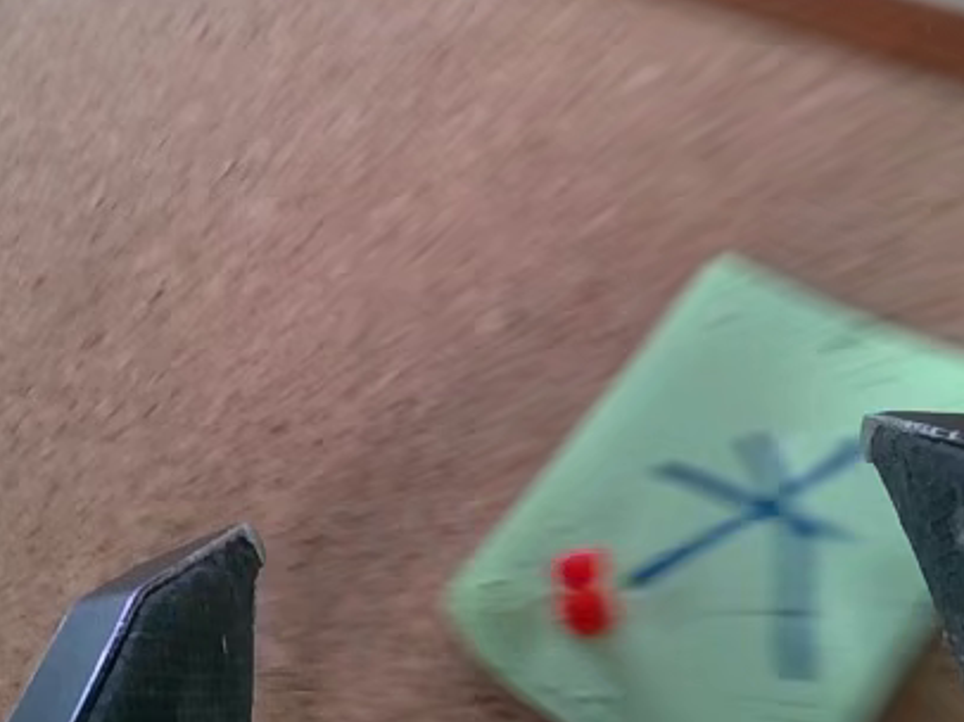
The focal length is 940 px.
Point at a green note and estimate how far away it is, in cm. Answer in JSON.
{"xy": [760, 604], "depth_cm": 12.6}
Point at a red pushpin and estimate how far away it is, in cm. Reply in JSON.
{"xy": [580, 602], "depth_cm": 12.9}
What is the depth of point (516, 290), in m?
0.159
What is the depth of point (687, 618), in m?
0.126
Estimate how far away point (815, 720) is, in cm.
11.7
